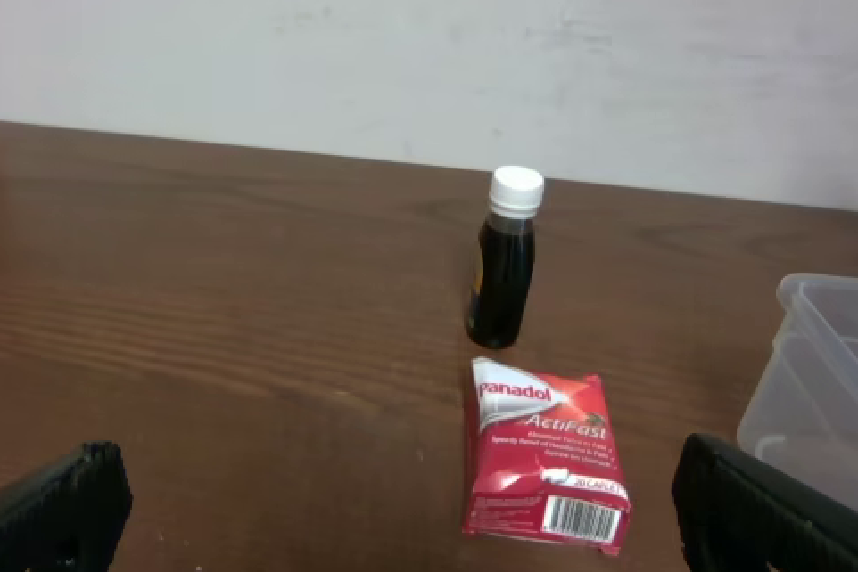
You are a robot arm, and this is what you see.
How far should the jaws open to grab the white cap at (516, 182) in inches? 1.1 in
Which is nearest the camera out of the white cap at (516, 182) and the container at (849, 416)? the container
